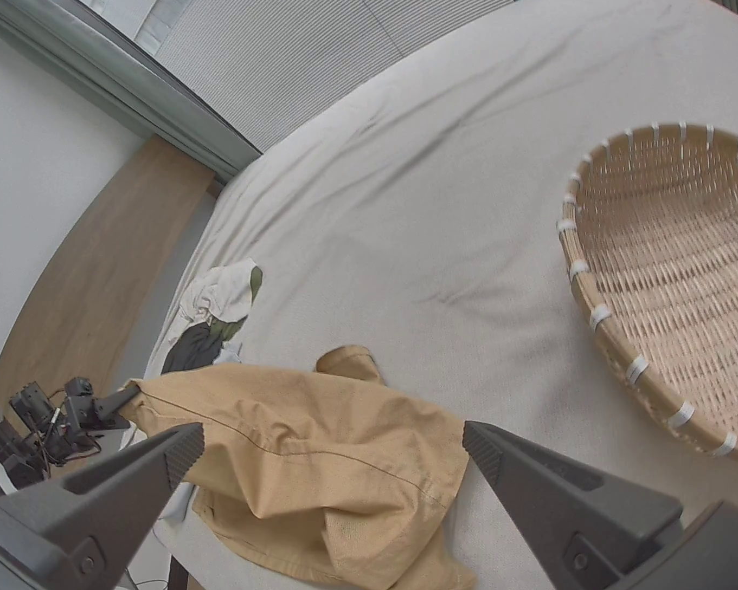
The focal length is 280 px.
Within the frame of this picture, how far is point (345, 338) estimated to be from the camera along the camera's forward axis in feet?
1.214

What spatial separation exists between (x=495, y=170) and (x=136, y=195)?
1312mm

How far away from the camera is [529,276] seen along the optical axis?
263mm

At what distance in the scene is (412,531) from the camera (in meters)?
0.160

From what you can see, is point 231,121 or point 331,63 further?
point 231,121

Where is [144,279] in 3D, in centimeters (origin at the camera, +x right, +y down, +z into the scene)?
(-86.8, -5.4, 88.6)

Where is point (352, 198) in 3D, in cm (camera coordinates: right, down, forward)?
(-2.9, -18.1, 51.3)

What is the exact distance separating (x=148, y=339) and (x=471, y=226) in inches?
45.05

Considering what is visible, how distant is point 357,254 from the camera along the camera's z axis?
432 mm

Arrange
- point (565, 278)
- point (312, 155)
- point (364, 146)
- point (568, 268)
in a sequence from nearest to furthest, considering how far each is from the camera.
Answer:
point (568, 268), point (565, 278), point (364, 146), point (312, 155)

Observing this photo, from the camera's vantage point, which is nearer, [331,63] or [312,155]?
[312,155]

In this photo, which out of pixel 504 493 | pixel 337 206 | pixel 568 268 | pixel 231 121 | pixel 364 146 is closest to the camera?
pixel 504 493

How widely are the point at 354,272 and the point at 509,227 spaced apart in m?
0.220

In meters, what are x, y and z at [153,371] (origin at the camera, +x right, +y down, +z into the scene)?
(-0.678, 0.254, 0.723)

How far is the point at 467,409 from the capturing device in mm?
242

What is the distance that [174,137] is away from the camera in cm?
102.4

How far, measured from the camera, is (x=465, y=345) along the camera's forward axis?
0.272 metres

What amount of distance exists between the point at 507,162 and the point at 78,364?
4.088 ft

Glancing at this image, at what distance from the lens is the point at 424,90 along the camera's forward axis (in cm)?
57.9

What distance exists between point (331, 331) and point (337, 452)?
19.5 centimetres

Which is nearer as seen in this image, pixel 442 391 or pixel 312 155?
pixel 442 391

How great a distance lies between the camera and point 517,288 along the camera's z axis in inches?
10.46

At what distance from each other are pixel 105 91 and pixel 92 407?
1.448 metres
